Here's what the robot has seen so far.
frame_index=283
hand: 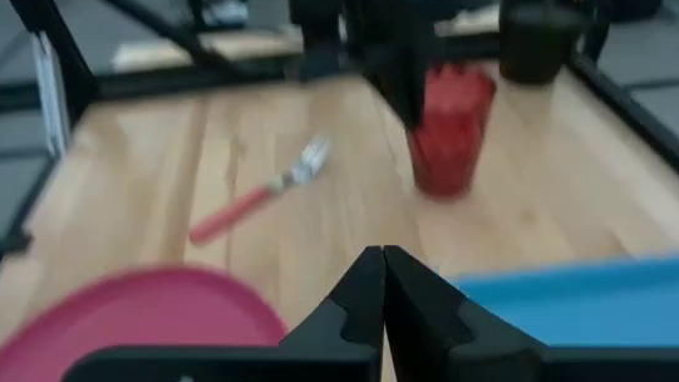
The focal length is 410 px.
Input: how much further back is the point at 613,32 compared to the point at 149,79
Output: ~69.9 inches
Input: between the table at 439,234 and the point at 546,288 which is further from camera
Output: the table at 439,234
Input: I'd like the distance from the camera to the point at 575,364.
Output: ~1.4 inches
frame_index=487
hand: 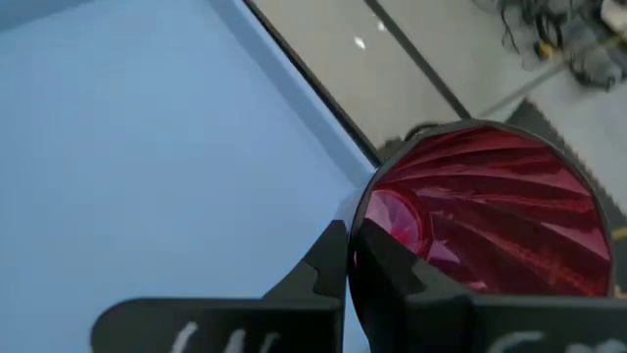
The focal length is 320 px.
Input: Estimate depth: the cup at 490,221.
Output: ~5.6 inches
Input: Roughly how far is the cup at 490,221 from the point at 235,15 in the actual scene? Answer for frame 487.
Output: ~11.6 inches
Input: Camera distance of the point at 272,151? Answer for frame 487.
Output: ~12.1 inches
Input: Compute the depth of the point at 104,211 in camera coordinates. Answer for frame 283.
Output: ~17.3 inches
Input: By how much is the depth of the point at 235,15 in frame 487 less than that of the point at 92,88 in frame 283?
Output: 10.7 inches
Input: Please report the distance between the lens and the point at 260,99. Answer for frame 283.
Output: ~22.7 inches
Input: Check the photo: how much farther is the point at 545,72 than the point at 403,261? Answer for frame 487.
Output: ~73.3 inches
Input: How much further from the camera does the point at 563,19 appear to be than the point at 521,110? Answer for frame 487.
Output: ~11.2 inches
